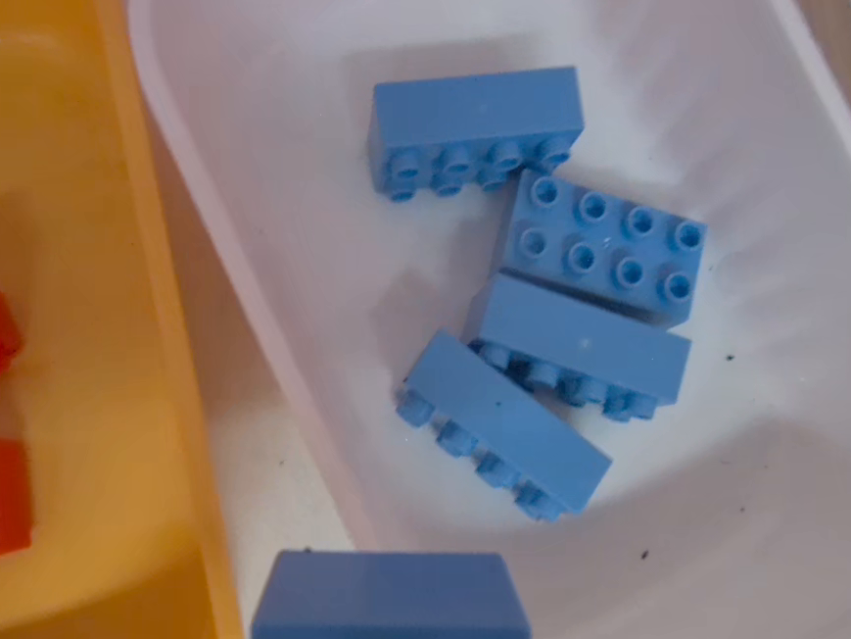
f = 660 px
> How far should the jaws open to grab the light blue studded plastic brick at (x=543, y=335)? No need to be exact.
Around 3 cm.
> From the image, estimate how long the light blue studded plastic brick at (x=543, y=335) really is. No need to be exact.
Around 7 cm.
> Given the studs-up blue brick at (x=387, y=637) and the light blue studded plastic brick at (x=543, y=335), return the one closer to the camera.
The studs-up blue brick.
